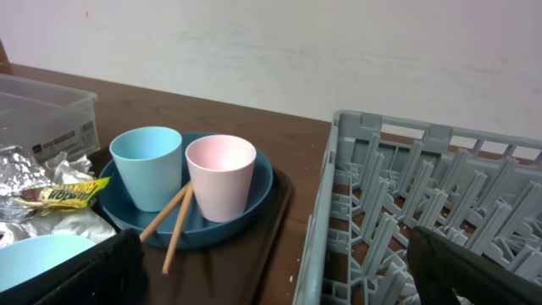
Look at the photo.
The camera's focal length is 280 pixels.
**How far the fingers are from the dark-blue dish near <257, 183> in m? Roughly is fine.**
0.27 m from the fingertips.

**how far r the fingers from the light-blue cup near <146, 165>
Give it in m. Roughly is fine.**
The fingertips are 0.22 m from the light-blue cup near <146, 165>.

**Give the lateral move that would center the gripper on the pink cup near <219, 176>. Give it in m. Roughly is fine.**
Estimate: 0.05 m left.

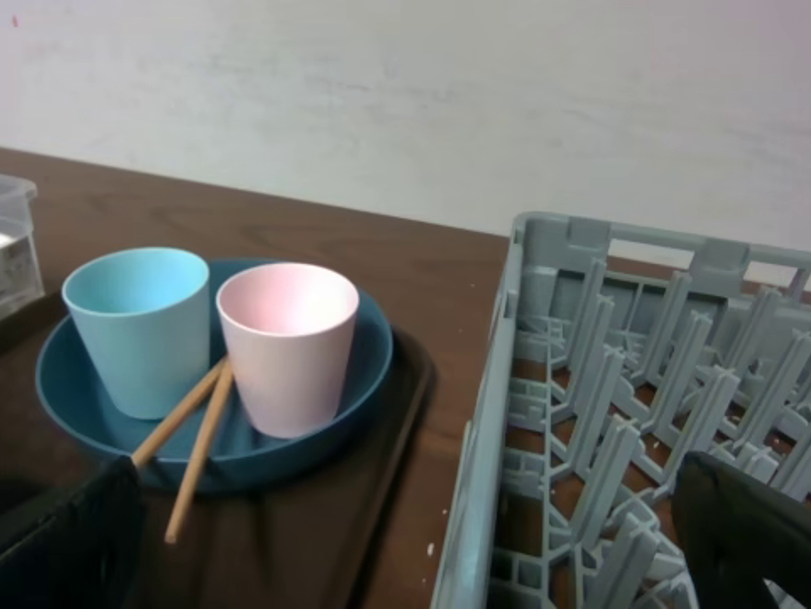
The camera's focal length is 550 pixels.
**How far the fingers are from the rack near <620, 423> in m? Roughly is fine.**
0.16 m from the fingertips.

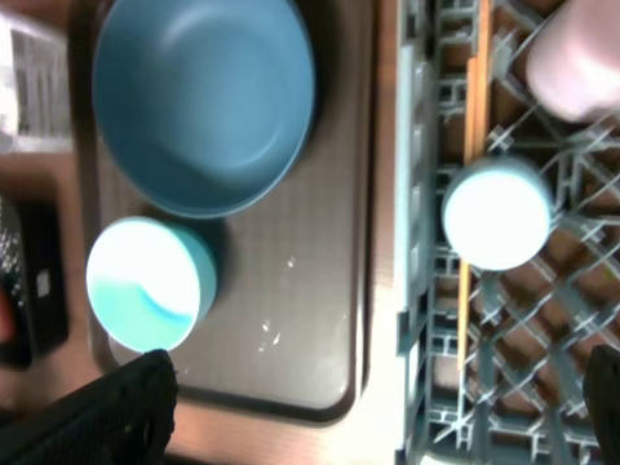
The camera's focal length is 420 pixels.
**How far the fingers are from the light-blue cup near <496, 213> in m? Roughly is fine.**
0.16 m from the fingertips.

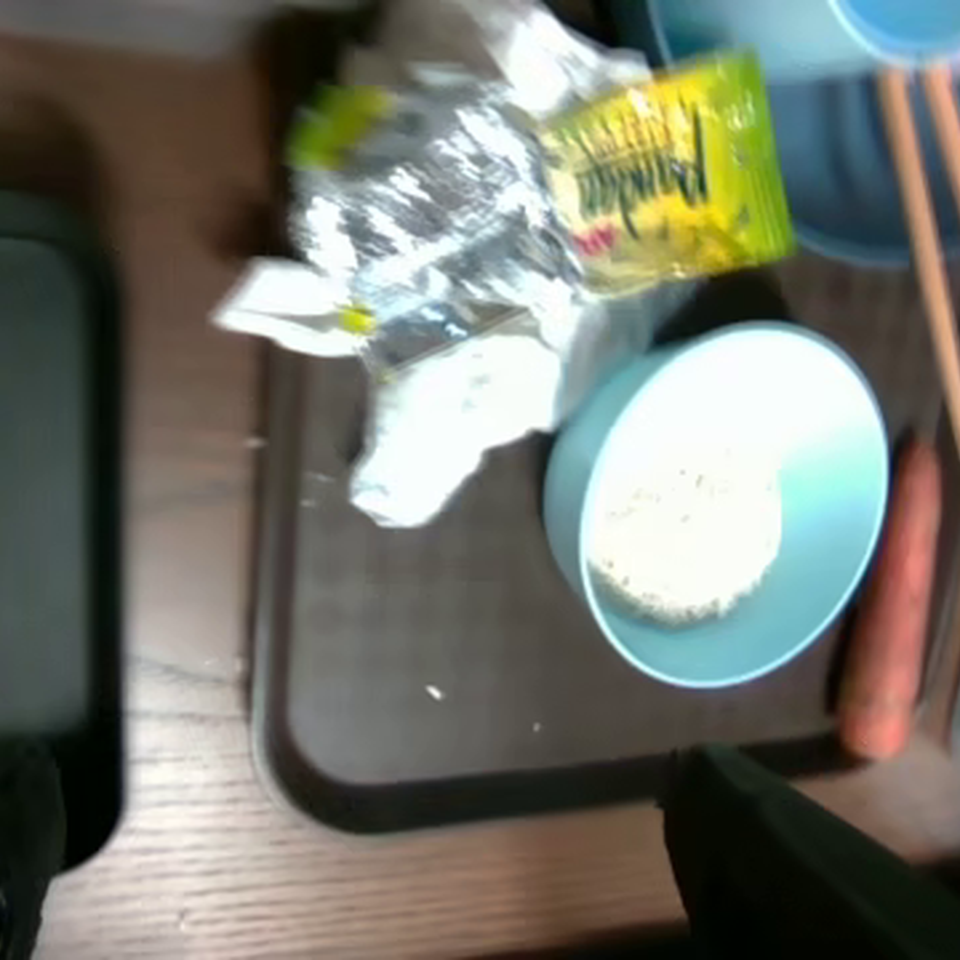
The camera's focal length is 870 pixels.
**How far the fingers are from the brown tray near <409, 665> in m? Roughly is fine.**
0.22 m from the fingertips.

